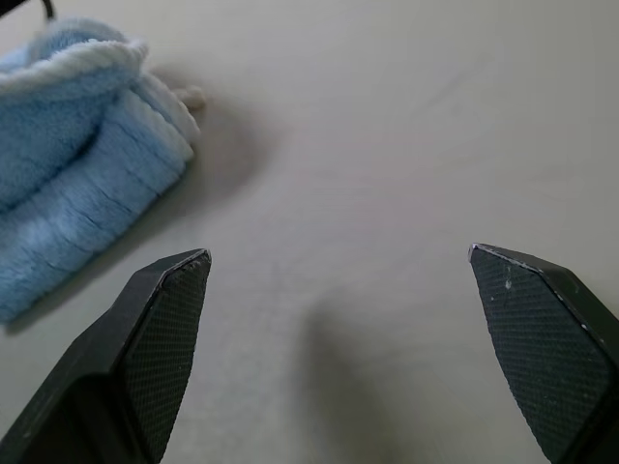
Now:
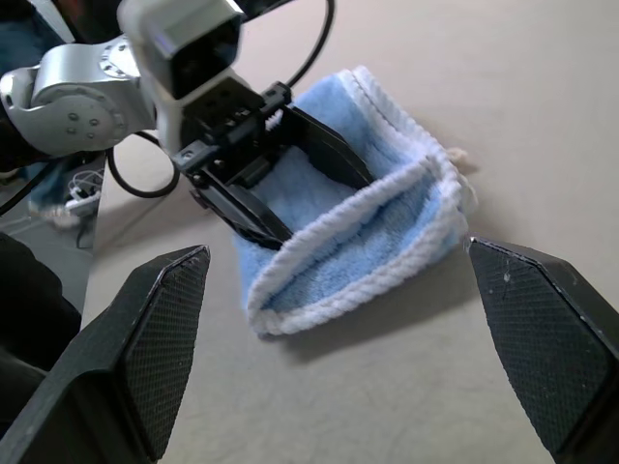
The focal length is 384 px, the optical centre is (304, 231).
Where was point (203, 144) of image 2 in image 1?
out of view
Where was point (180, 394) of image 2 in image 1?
on the gripper
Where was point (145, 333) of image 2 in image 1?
on the gripper
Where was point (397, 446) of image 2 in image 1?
hidden
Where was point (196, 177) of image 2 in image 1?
out of view
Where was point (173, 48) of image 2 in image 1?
out of view
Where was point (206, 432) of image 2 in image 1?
out of view
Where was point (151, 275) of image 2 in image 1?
on the gripper
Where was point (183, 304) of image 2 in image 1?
on the gripper
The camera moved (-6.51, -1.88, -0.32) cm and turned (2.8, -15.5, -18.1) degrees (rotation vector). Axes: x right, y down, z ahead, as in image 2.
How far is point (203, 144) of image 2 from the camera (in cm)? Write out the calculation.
In image 1: out of view, so can't triangulate
Depth ≈ 20.4 cm
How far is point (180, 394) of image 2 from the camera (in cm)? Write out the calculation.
In image 1: it moves with the camera, so can't triangulate
Depth ≈ 7.8 cm
